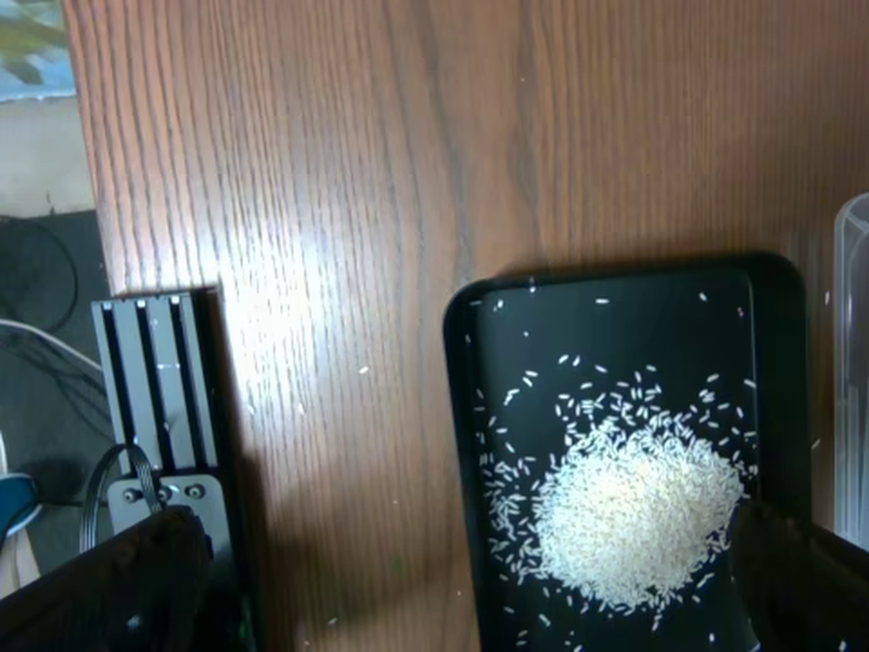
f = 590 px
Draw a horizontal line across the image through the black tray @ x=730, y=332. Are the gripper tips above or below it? Below
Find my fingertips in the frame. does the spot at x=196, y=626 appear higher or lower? Lower
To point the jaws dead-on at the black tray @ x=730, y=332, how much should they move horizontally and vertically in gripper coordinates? Right: 0.157 meters, then down: 0.082 meters
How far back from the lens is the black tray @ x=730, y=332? 0.343 meters
